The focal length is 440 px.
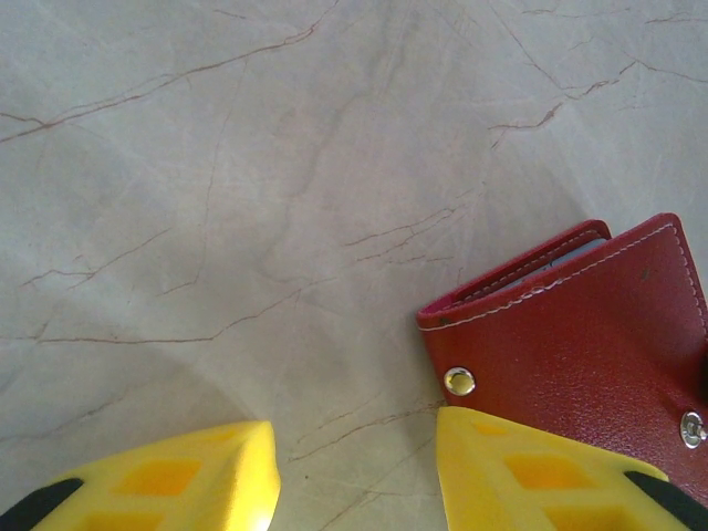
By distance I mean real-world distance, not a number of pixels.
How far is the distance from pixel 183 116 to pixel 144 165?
0.013 metres

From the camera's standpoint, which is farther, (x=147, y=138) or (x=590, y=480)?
(x=147, y=138)

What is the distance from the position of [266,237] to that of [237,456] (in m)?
0.045

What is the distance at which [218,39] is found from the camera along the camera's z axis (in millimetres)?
94

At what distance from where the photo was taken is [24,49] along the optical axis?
0.081 meters

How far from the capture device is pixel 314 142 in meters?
0.101

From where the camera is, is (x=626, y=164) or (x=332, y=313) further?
(x=626, y=164)

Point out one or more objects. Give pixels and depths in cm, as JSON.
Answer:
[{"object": "snap", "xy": [459, 382], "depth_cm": 9.9}, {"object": "card holder", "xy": [575, 333], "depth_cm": 10.3}]

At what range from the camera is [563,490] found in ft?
0.190

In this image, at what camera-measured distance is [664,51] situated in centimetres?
14.8

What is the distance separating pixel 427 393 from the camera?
4.23 inches

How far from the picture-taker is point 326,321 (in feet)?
0.326

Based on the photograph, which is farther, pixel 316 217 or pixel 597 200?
pixel 597 200

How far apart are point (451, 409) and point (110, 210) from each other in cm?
7.8

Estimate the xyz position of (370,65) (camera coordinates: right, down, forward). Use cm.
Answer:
(0.6, -5.0, 10.7)

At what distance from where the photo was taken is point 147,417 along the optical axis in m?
0.085

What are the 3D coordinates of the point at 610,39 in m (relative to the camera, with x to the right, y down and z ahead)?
(0.085, -0.074, 0.139)

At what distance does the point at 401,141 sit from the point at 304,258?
3.9cm
